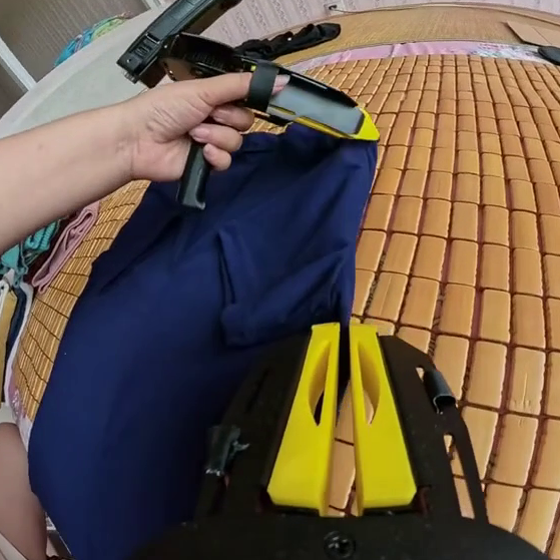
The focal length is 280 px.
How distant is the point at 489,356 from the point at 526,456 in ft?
0.207

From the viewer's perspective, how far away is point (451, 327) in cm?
14.9

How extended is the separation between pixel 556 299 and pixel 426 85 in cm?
36.3

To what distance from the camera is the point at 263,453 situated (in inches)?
2.50

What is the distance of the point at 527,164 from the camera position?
187 mm

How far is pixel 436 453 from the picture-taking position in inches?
2.08

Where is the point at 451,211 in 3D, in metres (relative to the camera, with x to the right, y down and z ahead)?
(0.135, -0.060, 0.197)

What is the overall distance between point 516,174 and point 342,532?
288 mm

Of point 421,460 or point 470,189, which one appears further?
point 470,189

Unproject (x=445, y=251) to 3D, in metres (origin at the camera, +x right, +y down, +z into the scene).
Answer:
(0.118, -0.024, 0.180)

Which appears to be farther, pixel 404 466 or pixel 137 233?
pixel 137 233

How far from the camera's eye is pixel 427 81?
1.089ft

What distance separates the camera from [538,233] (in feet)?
0.501

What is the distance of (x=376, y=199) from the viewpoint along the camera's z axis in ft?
0.769

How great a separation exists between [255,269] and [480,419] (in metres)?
0.204

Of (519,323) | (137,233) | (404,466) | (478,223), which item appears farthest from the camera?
(137,233)

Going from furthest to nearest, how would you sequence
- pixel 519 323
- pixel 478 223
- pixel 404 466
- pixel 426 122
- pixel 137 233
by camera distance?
1. pixel 137 233
2. pixel 426 122
3. pixel 478 223
4. pixel 519 323
5. pixel 404 466

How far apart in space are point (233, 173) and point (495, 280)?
0.316 meters

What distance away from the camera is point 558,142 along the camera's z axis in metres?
0.181

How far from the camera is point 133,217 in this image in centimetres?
42.8

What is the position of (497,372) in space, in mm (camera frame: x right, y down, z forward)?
(123, 50, 121)

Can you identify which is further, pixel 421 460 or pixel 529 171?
pixel 529 171

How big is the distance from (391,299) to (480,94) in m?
0.338
